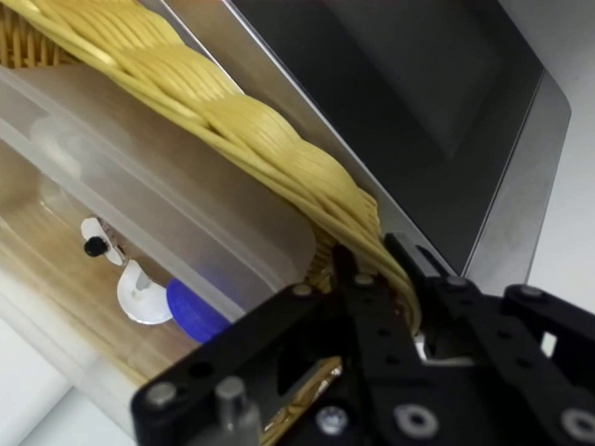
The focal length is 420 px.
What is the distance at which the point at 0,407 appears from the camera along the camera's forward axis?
9.78 inches

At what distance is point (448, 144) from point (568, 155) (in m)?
0.246

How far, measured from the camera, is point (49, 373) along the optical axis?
0.269 m

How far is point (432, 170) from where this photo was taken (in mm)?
210

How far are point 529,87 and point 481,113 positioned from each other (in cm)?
9.1

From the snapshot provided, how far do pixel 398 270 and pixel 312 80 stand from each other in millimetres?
88

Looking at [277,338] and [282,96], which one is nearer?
[277,338]

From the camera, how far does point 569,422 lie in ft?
0.237

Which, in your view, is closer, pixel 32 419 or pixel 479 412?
pixel 479 412

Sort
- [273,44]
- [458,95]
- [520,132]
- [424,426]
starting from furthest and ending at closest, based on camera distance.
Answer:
[520,132], [458,95], [273,44], [424,426]

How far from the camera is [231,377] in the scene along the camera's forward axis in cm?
9.1

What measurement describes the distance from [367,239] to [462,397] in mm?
69

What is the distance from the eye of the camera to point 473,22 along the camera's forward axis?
297 millimetres

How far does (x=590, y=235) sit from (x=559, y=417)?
1.465 feet

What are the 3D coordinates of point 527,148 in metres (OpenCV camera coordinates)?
(0.149, -0.049, 0.281)

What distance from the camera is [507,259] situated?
8.87 inches

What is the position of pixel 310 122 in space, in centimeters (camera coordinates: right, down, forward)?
(0.5, -4.2, 17.8)

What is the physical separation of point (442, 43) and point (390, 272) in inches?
7.12

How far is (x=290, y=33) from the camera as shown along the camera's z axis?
180 mm

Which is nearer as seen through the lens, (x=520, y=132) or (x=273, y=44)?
(x=273, y=44)

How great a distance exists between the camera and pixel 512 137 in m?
0.275

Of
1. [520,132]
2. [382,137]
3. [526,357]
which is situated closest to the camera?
[526,357]

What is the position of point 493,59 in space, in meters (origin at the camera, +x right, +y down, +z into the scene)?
(0.134, -0.112, 0.295)
